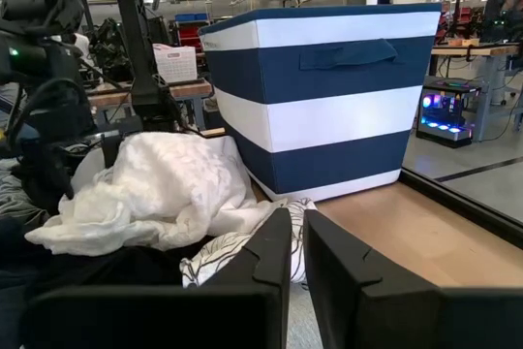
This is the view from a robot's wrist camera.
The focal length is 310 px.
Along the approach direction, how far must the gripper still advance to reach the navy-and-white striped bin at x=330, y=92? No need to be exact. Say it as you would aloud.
thirty-three centimetres

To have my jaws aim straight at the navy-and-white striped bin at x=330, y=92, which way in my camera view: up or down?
up

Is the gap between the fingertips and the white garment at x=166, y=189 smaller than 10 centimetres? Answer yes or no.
no

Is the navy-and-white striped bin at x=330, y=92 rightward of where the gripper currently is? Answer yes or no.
yes

